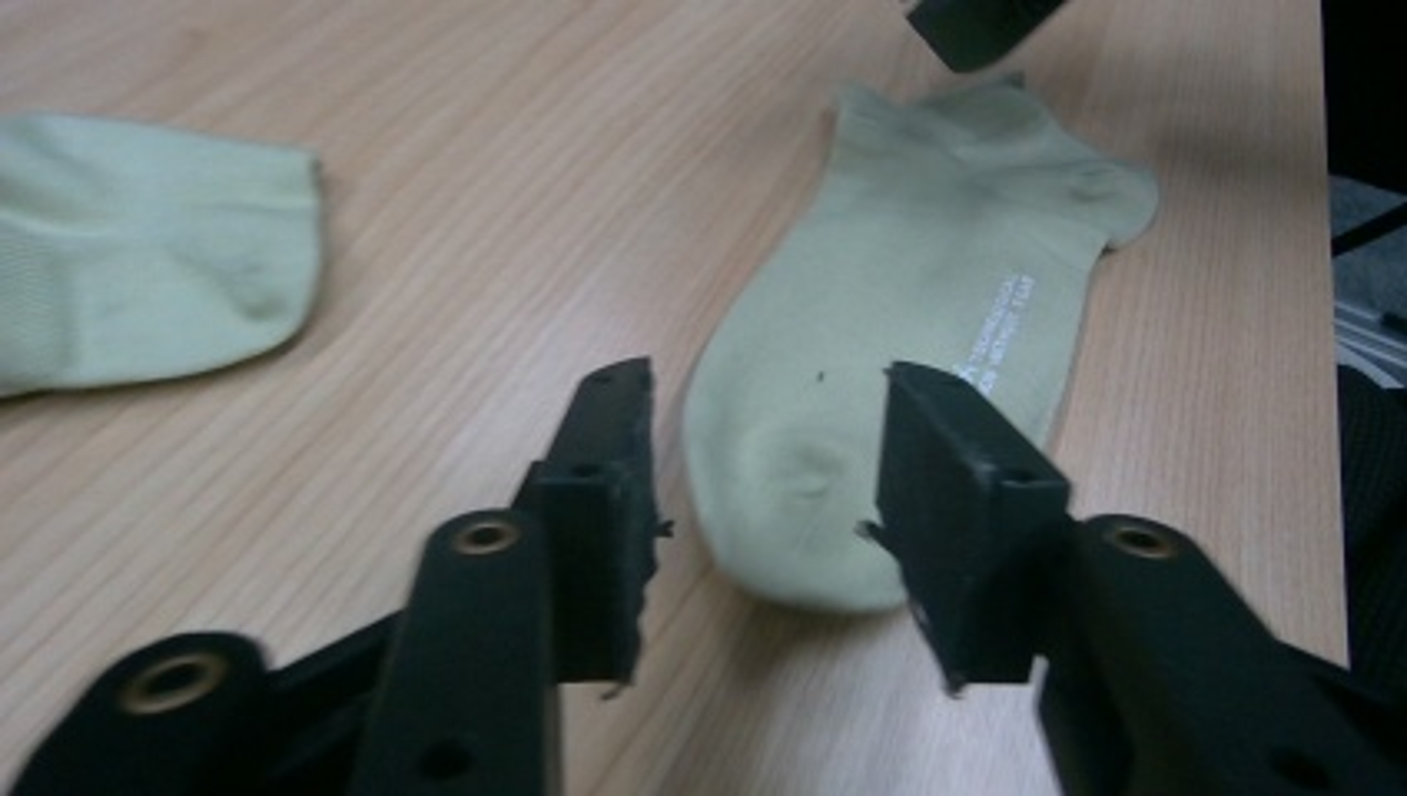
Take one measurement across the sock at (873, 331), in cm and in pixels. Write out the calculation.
Actual span ≈ 7.9 cm
Edge pixels: (760, 270), (1048, 427)
Apparent span = √((1048 − 760)² + (427 − 270)²) = 328 px
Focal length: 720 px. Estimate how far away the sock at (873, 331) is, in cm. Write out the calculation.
Depth = focal length × actual span / apparent span = 720 × 7.9 / 328 = 17.3 cm
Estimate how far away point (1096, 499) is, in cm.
15.5
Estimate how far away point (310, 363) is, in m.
0.164
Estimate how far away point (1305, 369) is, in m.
0.181
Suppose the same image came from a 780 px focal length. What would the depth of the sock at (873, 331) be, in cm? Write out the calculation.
Depth = focal length × actual span / apparent span = 780 × 7.9 / 328 = 18.8 cm
